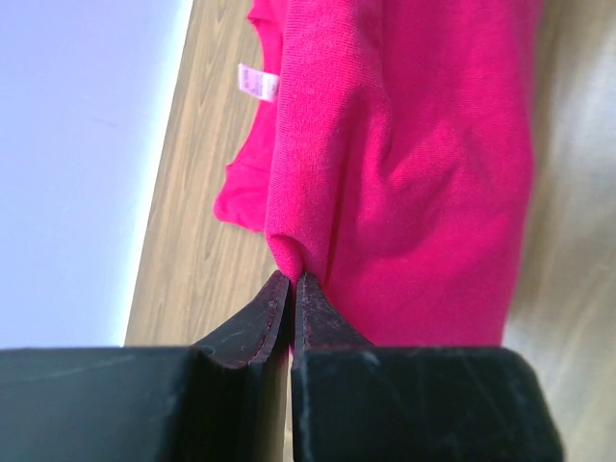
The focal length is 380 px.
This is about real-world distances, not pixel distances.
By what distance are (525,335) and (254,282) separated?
0.232 meters

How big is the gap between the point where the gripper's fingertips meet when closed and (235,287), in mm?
246

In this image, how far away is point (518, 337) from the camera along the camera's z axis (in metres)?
0.219

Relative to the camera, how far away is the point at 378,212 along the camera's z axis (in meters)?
0.152

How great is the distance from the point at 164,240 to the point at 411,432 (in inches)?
18.97

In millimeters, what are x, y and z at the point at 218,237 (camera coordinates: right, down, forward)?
(-97, 1, 400)

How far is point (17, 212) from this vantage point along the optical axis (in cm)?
40.9

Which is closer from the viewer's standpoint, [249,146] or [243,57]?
[249,146]

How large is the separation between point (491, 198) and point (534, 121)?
0.285 feet

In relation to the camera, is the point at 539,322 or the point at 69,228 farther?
the point at 69,228

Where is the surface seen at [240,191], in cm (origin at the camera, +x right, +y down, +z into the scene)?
(-6.4, -4.1, 34.4)

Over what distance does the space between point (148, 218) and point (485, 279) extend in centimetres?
44.4

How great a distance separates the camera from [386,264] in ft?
0.526

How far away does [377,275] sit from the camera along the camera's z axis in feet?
0.519

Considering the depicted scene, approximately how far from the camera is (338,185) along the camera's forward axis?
0.144 metres

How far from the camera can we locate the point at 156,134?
1.589 feet

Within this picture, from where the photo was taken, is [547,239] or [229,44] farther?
[229,44]

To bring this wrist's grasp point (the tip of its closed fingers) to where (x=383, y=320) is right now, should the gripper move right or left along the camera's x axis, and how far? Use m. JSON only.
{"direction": "right", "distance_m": 0.037}

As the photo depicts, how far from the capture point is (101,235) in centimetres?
48.5

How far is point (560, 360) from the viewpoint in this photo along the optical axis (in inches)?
8.10

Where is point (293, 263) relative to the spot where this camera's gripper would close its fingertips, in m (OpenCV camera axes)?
(0.000, -0.007, -0.015)

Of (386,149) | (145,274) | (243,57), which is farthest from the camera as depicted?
(145,274)

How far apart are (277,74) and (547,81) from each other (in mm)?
215

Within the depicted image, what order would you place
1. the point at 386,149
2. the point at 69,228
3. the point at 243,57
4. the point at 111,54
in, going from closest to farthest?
the point at 386,149 → the point at 243,57 → the point at 111,54 → the point at 69,228

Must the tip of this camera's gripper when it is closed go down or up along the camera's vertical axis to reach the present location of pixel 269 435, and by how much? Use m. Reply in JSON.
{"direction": "down", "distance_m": 0.025}

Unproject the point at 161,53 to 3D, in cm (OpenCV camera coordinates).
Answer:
(-18.4, -22.5, 46.0)

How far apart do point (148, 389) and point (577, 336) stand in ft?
0.771
